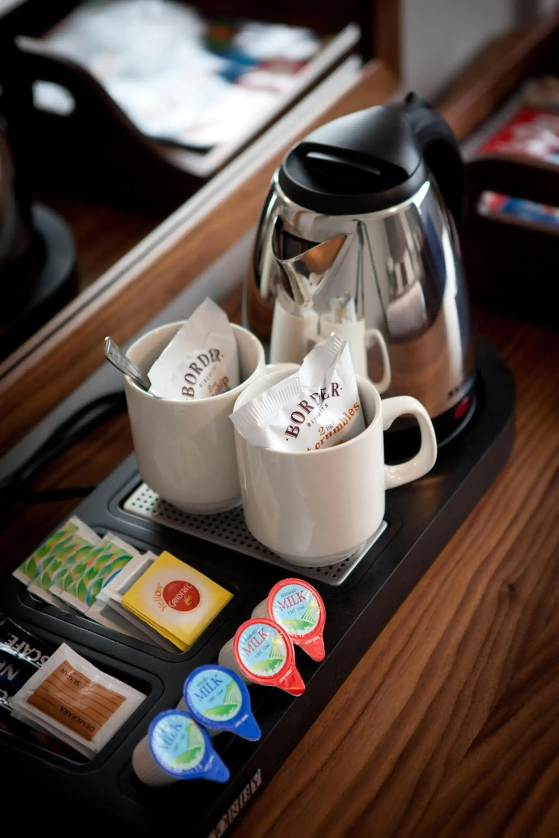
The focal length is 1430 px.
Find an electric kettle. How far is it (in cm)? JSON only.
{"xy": [370, 256], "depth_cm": 82.7}
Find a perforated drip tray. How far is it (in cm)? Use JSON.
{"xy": [236, 535], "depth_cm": 86.0}
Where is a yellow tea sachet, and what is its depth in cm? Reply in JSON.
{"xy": [176, 600], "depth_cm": 81.3}
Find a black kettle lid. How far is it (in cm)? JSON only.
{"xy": [355, 164], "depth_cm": 82.6}
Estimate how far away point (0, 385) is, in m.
0.94
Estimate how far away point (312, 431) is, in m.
0.79
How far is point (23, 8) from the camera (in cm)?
95.7
